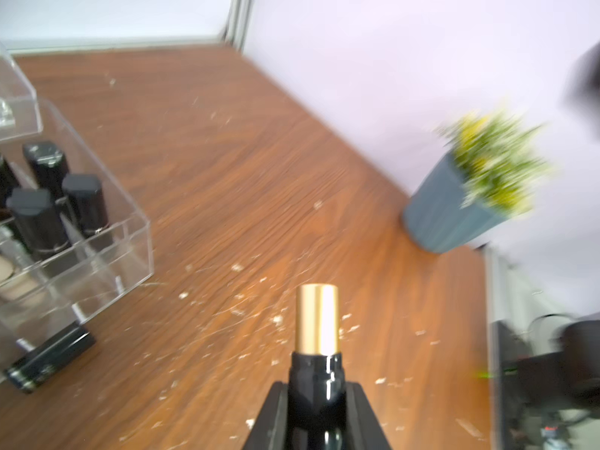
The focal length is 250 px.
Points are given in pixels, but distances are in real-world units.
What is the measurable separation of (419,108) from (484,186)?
209 millimetres

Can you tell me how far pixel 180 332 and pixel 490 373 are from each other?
0.402 m

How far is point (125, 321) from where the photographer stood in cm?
20.6

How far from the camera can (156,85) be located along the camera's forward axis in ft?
1.299

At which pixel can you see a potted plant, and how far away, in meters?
(471,187), 0.331 meters

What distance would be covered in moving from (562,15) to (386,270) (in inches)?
15.74

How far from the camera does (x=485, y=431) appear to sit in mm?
272

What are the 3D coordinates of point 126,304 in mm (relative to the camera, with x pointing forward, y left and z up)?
(213, 142, -62)

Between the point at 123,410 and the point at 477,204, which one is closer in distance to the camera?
the point at 123,410

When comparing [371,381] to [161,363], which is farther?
[371,381]

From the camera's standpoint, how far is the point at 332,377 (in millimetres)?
80

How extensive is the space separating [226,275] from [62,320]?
0.121 metres

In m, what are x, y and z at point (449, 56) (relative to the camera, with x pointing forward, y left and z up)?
(0.424, -0.247, 0.257)

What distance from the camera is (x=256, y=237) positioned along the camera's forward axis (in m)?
0.304

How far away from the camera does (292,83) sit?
581 millimetres

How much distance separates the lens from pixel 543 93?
1.258 feet

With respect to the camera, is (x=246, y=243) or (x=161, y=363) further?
(x=246, y=243)

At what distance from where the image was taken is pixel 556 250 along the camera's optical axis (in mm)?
465
